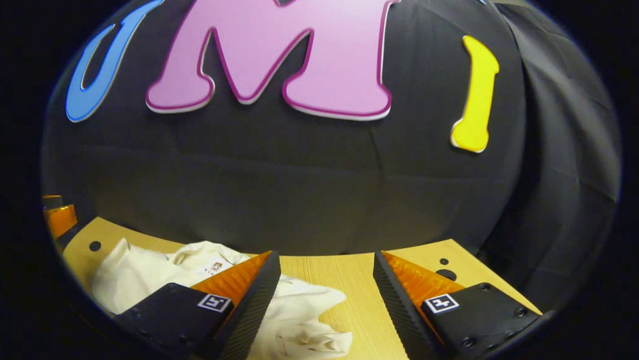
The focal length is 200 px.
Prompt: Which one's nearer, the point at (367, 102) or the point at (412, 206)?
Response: point at (367, 102)

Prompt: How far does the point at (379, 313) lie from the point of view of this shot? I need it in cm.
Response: 25.2

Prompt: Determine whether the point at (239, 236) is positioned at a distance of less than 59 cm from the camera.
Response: Yes.

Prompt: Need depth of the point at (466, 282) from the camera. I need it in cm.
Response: 29.6

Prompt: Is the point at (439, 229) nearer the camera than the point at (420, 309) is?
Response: No.

